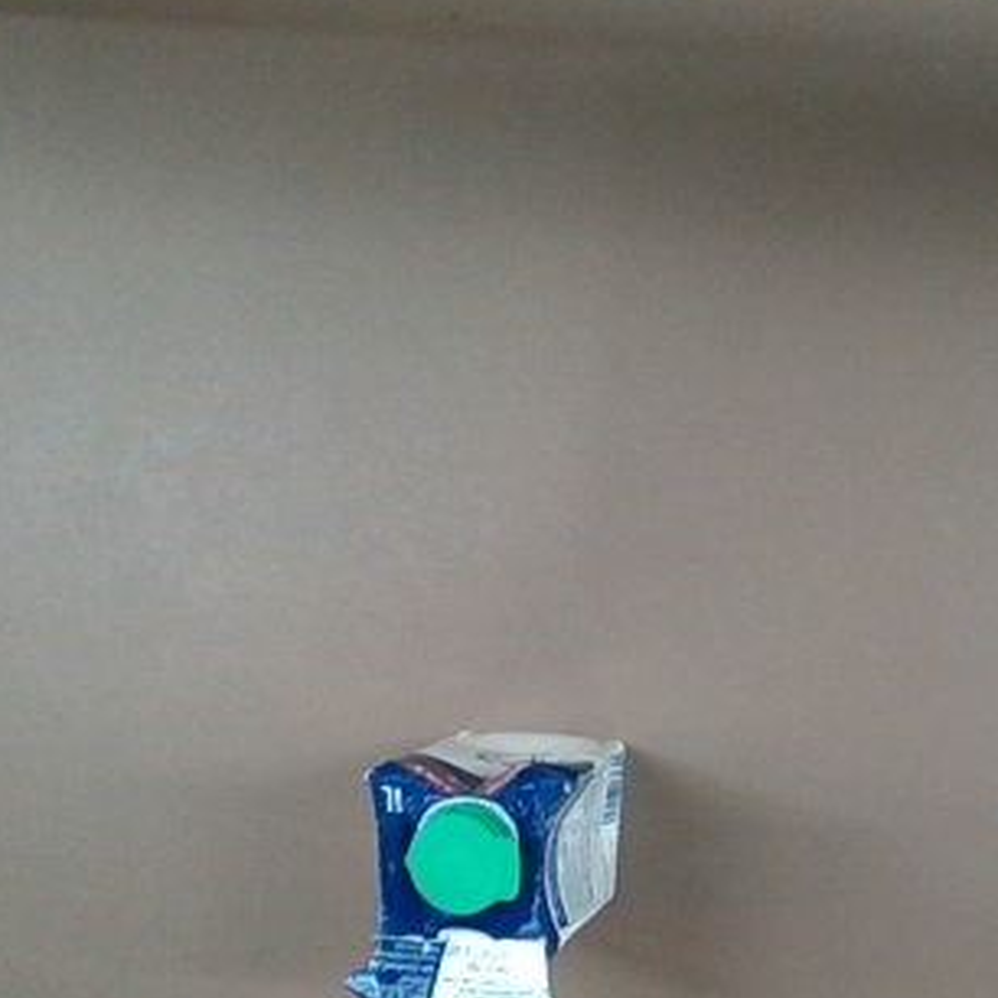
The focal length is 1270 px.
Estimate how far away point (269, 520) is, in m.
0.569
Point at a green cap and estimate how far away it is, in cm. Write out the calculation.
Position in the image: (461, 862)
Endpoints: (406, 857), (520, 857)
Apparent span = 520 - 406 = 114 px
Real span ≈ 3.4 cm
Distance from the camera = focal length * real span / apparent span = 1270 * 3.4 / 114 = 37.9 cm
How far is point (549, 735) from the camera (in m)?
0.566
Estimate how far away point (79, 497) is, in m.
0.572
